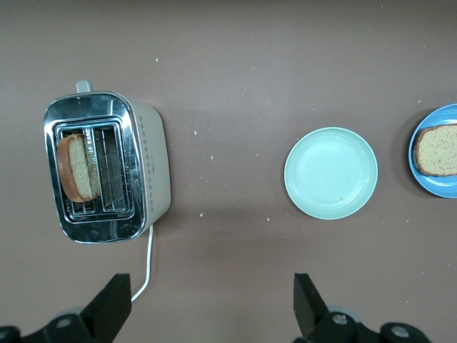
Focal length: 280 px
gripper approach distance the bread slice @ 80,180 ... 25.4 cm.
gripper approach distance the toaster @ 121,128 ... 28.1 cm.
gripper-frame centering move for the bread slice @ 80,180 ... 21.7 cm left, 3.1 cm up.
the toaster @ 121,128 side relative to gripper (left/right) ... Left.
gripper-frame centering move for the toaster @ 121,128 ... 16.2 cm left, 11.0 cm up.
